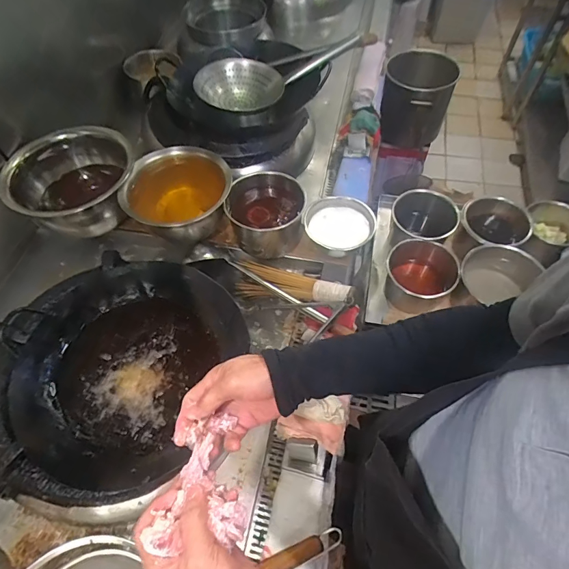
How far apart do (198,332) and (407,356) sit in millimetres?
485

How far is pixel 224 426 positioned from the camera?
1.453 ft

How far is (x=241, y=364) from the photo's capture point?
0.429 m

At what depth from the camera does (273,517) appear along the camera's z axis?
64.6 cm

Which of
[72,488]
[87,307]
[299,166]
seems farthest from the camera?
[299,166]

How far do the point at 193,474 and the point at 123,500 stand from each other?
376mm

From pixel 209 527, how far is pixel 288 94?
1.151 metres

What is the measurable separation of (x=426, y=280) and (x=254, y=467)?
0.558 meters

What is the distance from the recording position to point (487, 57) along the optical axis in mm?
2181

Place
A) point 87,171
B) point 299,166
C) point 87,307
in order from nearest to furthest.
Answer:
point 87,307 → point 87,171 → point 299,166

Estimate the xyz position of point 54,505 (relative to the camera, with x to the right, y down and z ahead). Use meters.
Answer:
(-0.399, 0.383, 0.663)

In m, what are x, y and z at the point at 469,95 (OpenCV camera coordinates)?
(1.112, -1.137, 2.301)

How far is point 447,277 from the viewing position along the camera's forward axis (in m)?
0.880

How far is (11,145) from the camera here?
100.4 cm

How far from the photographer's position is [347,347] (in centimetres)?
45.5

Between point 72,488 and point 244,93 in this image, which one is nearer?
point 72,488

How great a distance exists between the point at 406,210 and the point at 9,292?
111.9cm

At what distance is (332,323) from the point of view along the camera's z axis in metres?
0.795

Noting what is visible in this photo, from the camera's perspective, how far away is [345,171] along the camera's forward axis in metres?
1.076

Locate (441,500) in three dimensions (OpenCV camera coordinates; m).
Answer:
(0.138, 0.190, 0.336)

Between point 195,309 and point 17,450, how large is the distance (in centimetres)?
38.3

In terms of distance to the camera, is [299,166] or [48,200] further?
[299,166]
